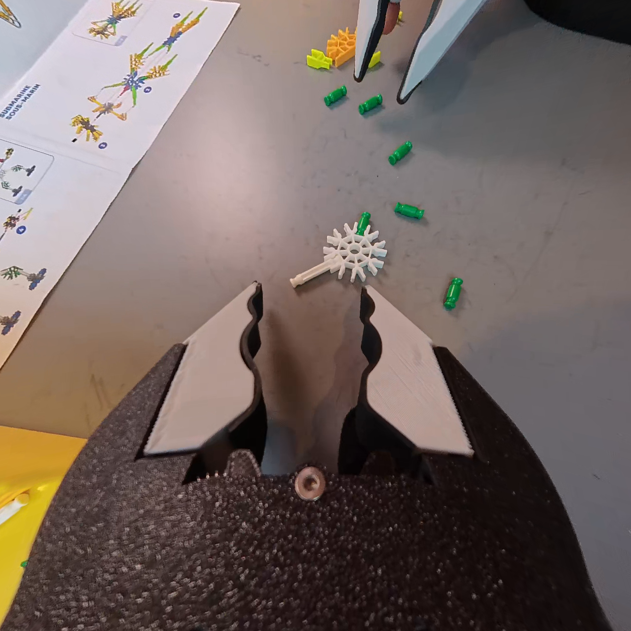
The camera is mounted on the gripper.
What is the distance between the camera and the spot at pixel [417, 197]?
About 6.8 in
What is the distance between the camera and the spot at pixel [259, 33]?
About 8.9 in
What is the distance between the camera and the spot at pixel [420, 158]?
About 7.1 in
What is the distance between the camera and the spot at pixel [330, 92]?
About 8.0 in
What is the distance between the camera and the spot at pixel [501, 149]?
About 7.0 in
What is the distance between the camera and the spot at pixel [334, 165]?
About 7.3 in
